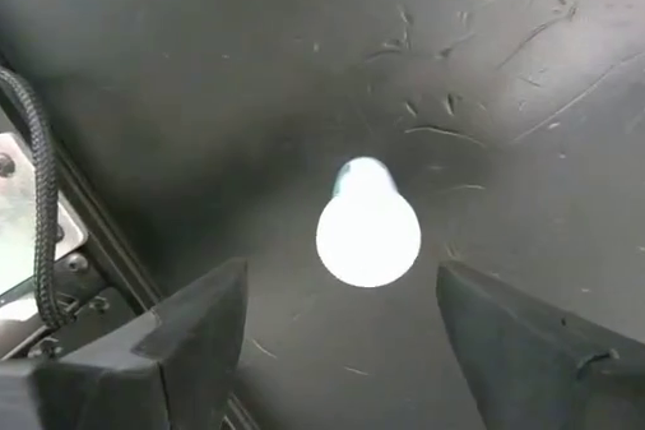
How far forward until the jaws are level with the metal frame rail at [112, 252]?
About 88 millimetres along the axis.
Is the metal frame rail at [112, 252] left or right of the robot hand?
The answer is left.
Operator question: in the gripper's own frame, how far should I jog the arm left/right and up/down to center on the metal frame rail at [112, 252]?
It's 108 millimetres left and 37 millimetres down in the gripper's frame.
